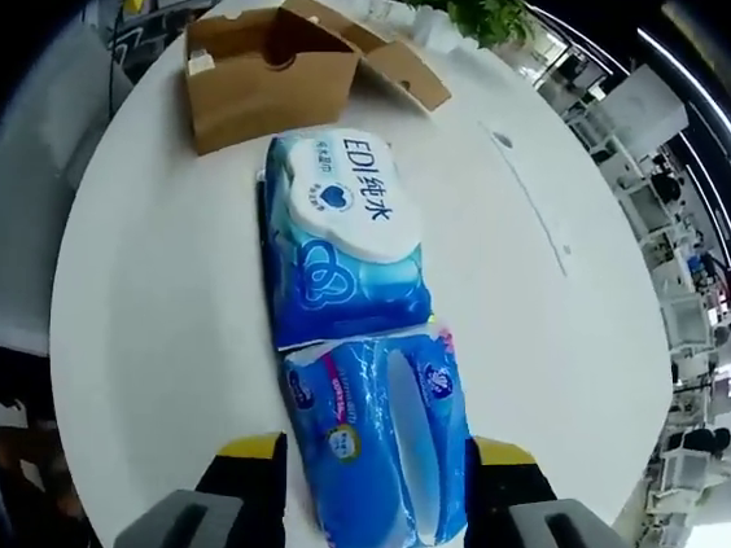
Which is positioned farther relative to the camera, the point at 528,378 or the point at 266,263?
the point at 528,378

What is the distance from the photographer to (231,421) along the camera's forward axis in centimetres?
13.8

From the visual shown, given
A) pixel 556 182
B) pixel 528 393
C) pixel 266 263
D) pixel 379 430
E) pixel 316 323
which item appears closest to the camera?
pixel 379 430

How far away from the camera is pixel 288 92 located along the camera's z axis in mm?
204

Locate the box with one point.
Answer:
[272, 66]

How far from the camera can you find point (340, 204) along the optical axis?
0.14 m

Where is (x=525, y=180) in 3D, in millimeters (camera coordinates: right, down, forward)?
(238, -150, 349)

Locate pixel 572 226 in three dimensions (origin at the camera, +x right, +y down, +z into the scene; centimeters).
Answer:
(33.5, -9.2, 35.3)

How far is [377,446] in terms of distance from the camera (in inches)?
4.04

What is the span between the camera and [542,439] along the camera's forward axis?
189 mm

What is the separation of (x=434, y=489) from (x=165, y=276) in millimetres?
218

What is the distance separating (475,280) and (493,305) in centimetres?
2.8

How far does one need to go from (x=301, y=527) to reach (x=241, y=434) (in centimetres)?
7.6

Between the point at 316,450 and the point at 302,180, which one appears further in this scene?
the point at 302,180

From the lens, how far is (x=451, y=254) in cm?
23.9

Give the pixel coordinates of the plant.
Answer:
[472,4]

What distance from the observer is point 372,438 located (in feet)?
0.34

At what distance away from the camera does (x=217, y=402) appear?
0.14 meters

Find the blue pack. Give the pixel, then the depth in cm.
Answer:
[349, 302], 13.6 cm

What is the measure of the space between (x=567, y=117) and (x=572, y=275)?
3.46 m
